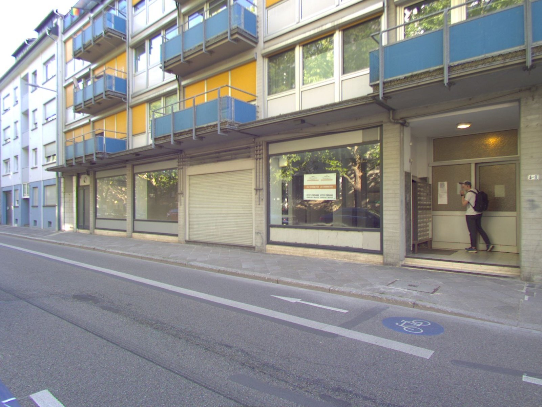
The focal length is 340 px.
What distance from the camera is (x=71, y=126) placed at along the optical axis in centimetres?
1989

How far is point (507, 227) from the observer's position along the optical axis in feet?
29.2

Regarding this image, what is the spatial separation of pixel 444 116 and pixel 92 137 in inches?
668

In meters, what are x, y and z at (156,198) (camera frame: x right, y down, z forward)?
(-7.24, -0.29, 20.88)

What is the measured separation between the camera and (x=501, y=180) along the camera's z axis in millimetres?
8983

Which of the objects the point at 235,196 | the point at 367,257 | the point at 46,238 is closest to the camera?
the point at 367,257

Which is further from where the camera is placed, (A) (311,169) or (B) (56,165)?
(B) (56,165)

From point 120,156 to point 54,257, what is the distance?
506cm

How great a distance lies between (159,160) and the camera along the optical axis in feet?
45.9

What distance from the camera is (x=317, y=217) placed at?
20594 mm

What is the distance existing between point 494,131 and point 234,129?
6.78 metres

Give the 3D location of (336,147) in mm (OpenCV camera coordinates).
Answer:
(1711, -1430, 9035)

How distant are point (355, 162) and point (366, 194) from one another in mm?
2004

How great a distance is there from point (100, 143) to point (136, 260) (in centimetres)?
683

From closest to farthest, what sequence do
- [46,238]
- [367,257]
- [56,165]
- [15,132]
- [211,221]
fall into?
[367,257]
[211,221]
[46,238]
[56,165]
[15,132]

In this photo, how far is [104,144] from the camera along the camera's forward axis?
1461 centimetres

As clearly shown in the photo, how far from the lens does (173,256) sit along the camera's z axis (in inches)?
406

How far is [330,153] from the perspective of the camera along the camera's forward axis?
9914mm

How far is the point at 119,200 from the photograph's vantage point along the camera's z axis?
62.1ft

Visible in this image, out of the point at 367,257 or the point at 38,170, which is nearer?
the point at 367,257

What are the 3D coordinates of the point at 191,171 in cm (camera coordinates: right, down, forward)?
(-305, -118, 1274)

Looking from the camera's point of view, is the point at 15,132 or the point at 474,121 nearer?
the point at 474,121

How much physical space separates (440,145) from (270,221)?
523cm
